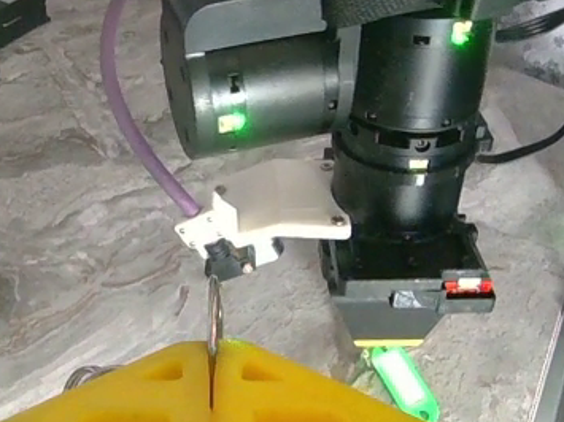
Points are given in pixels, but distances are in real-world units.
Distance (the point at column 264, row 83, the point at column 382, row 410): 15.1 cm
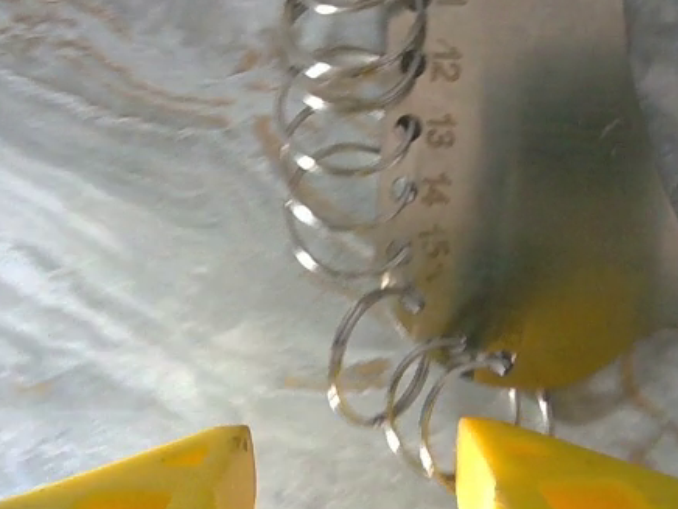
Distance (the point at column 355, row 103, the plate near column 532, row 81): 2.9 cm
